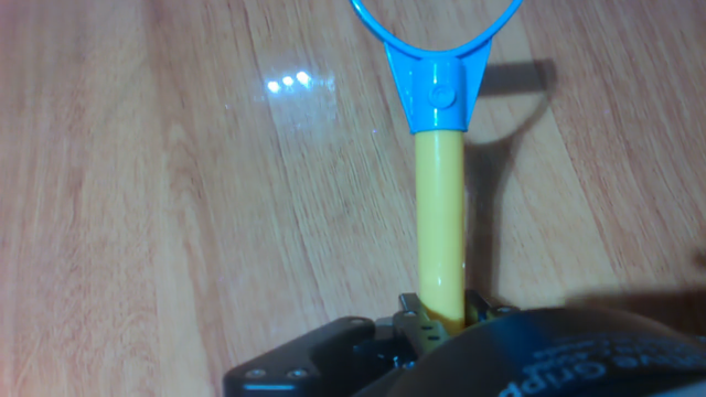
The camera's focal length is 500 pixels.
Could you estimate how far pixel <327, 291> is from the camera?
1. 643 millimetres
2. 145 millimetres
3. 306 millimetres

3

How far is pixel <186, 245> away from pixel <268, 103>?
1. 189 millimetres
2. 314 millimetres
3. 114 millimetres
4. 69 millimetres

3

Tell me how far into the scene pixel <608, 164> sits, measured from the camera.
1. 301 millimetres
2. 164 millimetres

1

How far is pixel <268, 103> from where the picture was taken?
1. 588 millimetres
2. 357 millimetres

2

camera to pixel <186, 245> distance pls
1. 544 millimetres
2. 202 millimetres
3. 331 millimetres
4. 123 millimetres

3

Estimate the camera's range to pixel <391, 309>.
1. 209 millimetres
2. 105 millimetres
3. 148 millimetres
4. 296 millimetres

4

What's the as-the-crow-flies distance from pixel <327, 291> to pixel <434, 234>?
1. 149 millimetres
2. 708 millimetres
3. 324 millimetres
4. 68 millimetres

1

